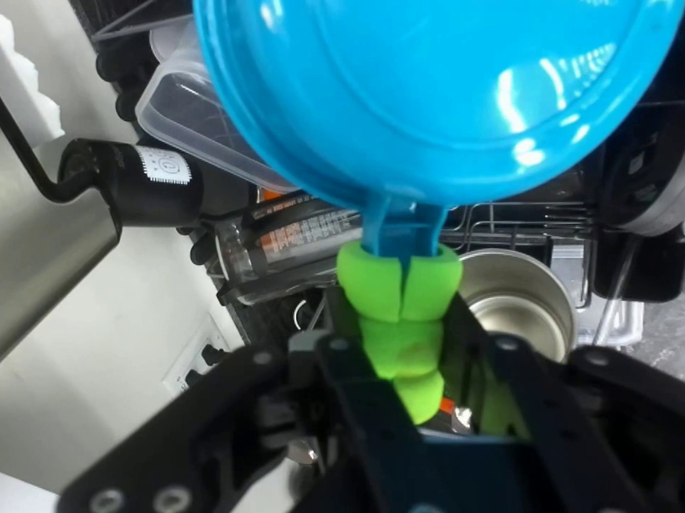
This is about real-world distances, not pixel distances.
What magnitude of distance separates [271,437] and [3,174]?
0.209 meters

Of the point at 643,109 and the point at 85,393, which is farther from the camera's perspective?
the point at 85,393

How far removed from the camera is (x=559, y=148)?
0.120 m

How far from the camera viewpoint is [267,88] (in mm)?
110

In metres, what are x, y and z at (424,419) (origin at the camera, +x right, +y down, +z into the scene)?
(0.023, 0.047, 0.154)

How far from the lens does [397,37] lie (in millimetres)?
103

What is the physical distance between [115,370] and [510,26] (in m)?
0.585

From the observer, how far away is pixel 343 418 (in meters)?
0.095

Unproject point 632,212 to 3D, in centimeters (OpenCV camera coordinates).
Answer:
(18.1, -2.8, 34.5)

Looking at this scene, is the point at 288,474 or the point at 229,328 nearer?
the point at 229,328

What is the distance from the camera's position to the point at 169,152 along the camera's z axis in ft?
1.619

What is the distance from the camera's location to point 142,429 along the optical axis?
0.303ft

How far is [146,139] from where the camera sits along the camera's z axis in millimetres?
524

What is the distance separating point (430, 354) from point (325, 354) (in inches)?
1.64

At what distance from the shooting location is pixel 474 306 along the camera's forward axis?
412 millimetres

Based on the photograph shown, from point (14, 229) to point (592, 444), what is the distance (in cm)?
26.9

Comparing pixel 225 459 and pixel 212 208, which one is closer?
pixel 225 459

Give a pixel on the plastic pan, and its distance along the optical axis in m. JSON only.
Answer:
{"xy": [436, 92], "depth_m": 0.109}
